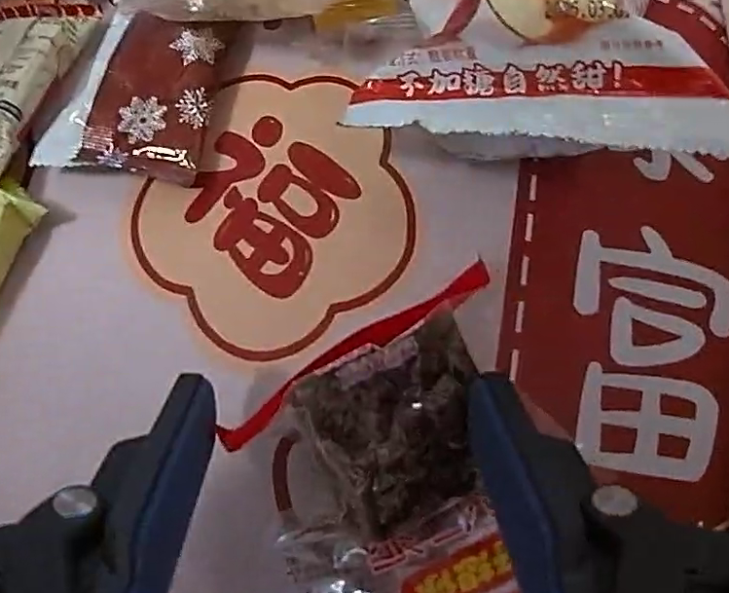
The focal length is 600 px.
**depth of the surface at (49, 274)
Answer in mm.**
approximately 154 millimeters

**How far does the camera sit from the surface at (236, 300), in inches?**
approximately 6.0 inches

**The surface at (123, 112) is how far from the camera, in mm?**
approximately 155 millimeters

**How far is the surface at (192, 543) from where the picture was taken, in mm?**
approximately 132 millimeters

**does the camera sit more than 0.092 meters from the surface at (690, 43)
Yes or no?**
yes

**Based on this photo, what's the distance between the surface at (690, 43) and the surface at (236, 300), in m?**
approximately 0.190 meters

